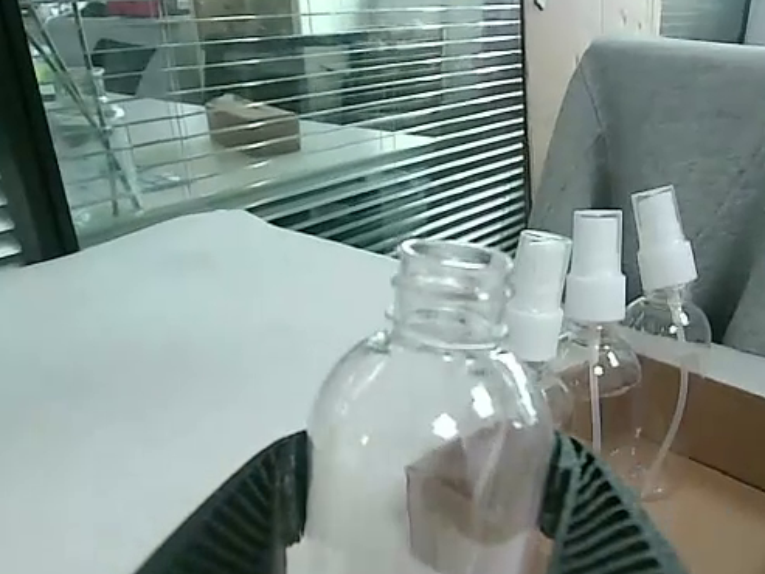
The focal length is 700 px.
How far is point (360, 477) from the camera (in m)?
0.119
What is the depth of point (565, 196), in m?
0.572
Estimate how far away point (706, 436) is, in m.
0.364
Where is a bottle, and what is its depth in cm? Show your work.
Pixel: (432, 430)
Opposite edges: (310, 477), (543, 491)
Size in pixels = sqrt((543 - 310)^2 + (491 - 477)^2) = 233 px
True size ≈ 4.1 cm
Depth = focal length * true size / size in pixels = 700 * 4.1 / 233 = 12.3 cm
